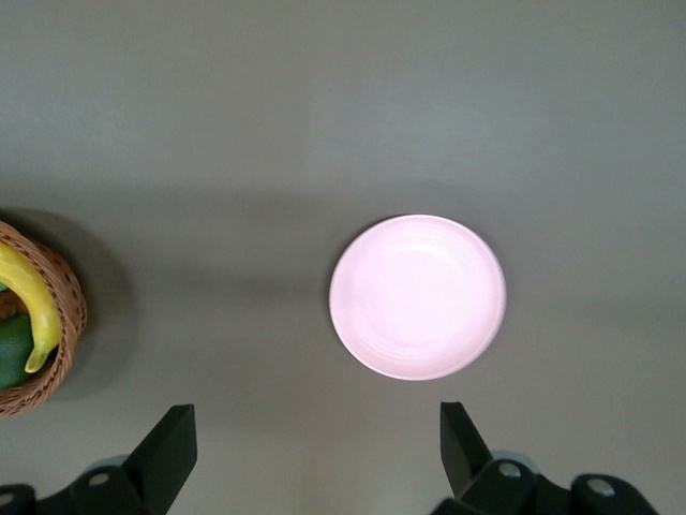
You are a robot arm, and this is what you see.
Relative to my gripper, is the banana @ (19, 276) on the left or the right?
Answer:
Left.
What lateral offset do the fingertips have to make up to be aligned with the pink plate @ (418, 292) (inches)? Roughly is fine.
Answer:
Right by 4 in.
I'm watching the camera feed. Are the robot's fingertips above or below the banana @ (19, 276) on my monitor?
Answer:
Below.
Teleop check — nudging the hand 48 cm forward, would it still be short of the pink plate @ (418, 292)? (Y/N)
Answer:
N.
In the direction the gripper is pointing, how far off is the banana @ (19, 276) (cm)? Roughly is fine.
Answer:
Roughly 28 cm.
